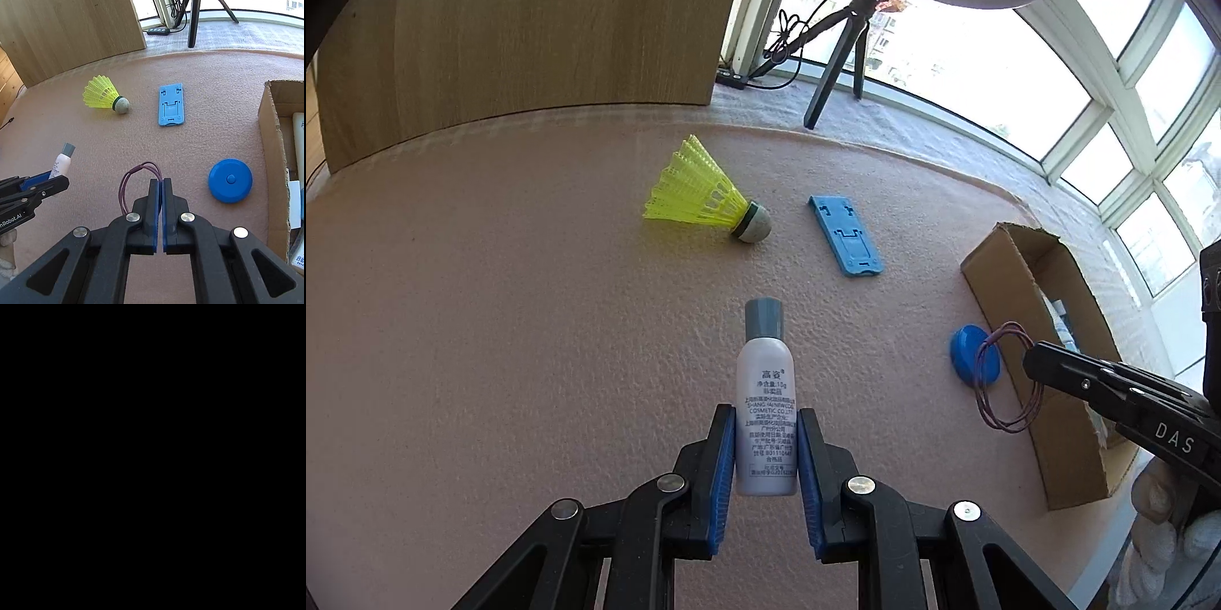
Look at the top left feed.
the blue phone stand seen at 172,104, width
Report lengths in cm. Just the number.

3.8

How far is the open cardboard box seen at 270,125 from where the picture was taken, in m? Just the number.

0.146

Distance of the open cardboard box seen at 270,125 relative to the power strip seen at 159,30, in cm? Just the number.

38.9

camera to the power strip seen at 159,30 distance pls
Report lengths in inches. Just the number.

15.4

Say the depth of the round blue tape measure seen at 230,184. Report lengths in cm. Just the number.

16.4

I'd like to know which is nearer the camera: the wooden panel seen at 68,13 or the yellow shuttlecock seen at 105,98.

yellow shuttlecock

